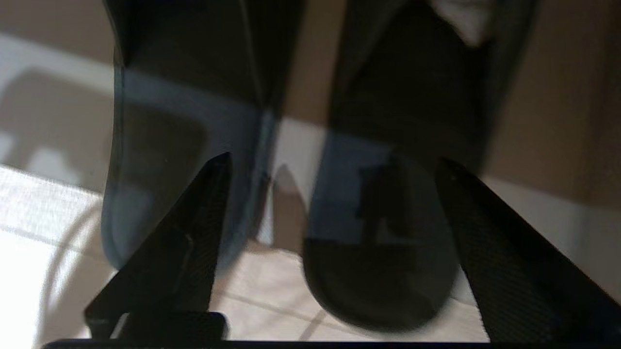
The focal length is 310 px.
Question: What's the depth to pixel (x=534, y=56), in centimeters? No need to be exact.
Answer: The depth is 18 centimeters.

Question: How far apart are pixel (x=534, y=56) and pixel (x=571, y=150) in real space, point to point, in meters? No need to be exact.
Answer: Straight line: 0.06 meters.

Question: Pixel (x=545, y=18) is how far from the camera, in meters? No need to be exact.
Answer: That's 0.18 meters.

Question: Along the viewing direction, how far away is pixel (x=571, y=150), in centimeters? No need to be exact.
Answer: 17 centimeters or so.

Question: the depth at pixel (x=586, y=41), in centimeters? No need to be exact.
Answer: Estimated at 18 centimeters.

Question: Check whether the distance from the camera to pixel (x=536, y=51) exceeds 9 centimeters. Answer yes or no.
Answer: Yes

